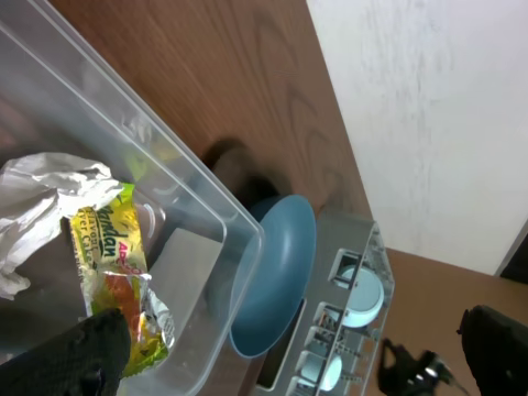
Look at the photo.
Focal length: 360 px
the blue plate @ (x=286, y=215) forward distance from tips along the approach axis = 13.7 in
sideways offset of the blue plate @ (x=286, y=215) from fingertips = left 0.3 in
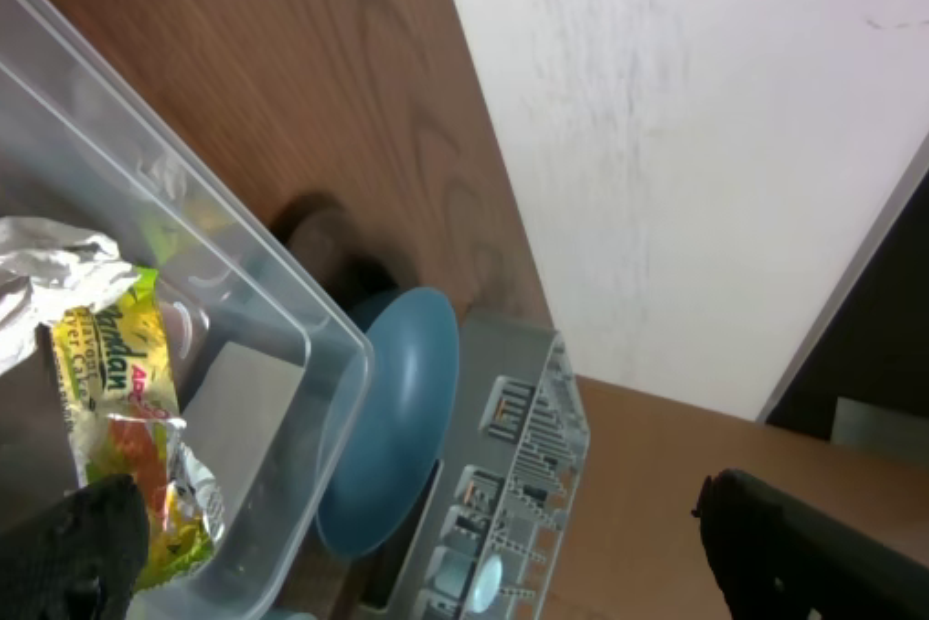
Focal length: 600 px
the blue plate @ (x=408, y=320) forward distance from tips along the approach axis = 13.7 in
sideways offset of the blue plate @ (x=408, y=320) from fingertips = left 0.3 in
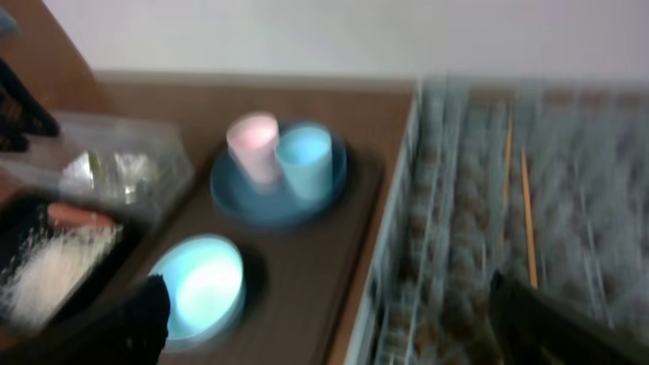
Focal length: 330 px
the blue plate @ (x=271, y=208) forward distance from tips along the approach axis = 13.7 in
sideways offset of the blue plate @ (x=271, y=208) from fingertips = left 3.0 in
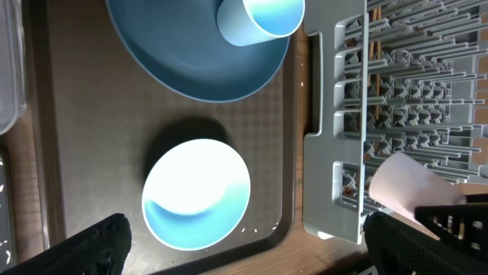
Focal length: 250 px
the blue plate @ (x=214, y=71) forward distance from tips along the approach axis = 9.3 in
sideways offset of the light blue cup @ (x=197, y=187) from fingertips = left 2.3 in
